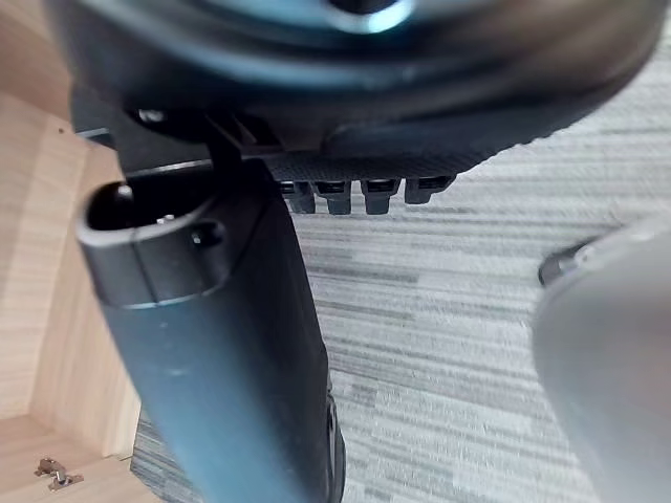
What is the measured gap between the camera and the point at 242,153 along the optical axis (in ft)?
0.203

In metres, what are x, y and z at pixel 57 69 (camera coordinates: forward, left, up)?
(0.581, 0.537, 0.352)

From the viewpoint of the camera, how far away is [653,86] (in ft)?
1.538

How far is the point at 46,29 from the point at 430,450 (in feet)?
3.060

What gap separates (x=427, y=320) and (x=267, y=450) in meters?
0.526

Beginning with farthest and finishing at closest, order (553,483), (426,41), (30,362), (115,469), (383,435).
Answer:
(30,362) > (115,469) > (383,435) > (553,483) > (426,41)

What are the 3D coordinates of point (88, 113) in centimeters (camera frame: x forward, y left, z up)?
(5.1, 4.1, 2.3)

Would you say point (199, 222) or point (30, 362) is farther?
point (30, 362)

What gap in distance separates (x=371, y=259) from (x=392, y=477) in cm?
38.1

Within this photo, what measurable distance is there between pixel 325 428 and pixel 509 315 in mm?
507

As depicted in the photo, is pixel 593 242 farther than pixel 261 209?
Yes

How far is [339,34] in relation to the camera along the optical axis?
0.043 m

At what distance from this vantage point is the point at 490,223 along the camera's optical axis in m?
0.537

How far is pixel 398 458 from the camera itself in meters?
0.538

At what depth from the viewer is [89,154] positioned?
0.873 m

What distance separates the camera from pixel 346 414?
0.586m

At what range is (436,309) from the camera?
1.806 ft

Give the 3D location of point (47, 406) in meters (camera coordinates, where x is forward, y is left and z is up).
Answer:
(0.800, 0.760, -0.392)

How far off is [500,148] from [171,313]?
7.0 cm

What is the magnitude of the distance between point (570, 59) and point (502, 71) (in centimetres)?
1.2

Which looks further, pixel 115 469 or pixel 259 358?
pixel 115 469

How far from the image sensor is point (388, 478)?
1.772ft

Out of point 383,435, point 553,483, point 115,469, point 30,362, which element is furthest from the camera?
point 30,362
